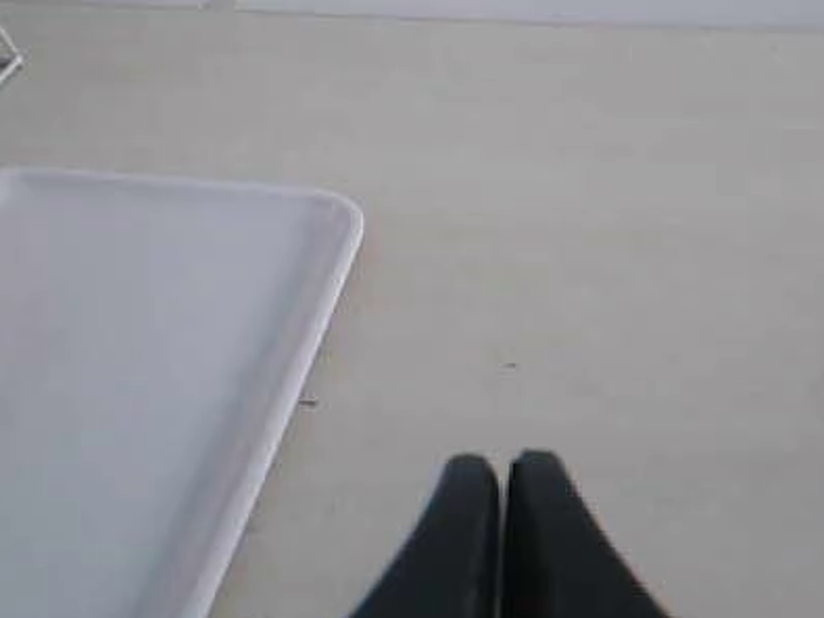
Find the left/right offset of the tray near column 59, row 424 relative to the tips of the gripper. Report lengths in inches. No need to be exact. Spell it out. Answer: Left: six inches.
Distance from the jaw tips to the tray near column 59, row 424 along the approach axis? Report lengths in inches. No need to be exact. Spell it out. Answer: Nine inches.
